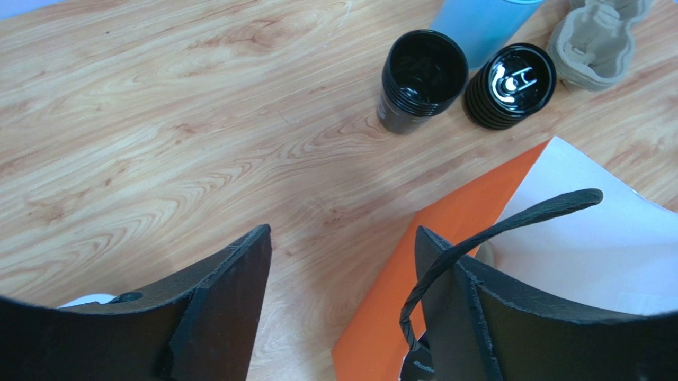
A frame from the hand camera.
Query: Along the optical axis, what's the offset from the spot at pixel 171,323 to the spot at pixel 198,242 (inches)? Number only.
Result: 14.1
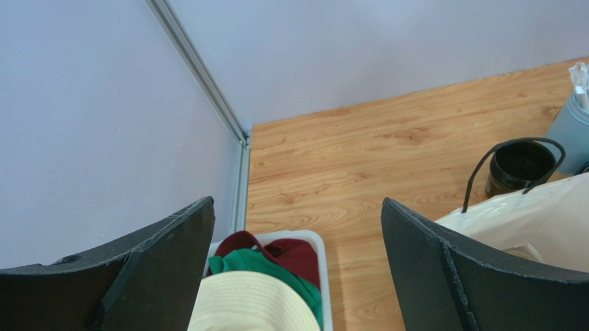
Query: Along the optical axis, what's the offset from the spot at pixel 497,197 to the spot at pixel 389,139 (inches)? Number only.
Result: 15.8
